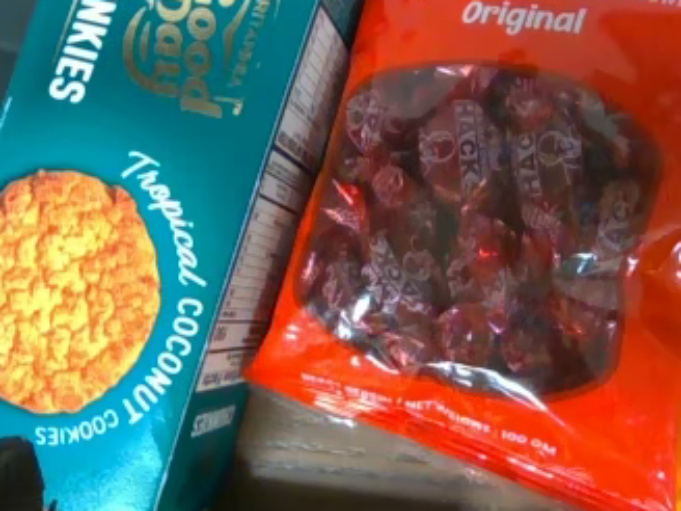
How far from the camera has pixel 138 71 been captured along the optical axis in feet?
0.561

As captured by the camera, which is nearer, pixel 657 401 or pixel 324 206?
pixel 657 401

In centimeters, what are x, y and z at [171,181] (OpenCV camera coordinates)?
(-4.1, -1.8, 16.6)

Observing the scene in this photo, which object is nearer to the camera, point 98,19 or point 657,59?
point 657,59

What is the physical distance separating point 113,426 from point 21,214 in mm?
60

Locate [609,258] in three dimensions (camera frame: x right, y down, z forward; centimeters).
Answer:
(6.1, 0.1, 15.0)

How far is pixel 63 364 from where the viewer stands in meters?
0.169

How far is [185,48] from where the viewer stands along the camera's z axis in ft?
0.552

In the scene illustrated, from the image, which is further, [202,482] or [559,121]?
[202,482]

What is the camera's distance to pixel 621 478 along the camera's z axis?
144 mm

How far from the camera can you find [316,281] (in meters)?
0.171

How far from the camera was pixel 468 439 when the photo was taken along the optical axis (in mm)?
156

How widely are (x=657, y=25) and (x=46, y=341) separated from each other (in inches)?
6.54

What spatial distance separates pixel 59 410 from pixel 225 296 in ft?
0.168

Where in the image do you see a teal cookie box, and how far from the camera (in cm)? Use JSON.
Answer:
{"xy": [135, 200], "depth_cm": 16.8}

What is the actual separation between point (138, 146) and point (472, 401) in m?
0.102

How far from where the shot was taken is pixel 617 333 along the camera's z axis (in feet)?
0.486

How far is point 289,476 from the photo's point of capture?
19.4 centimetres
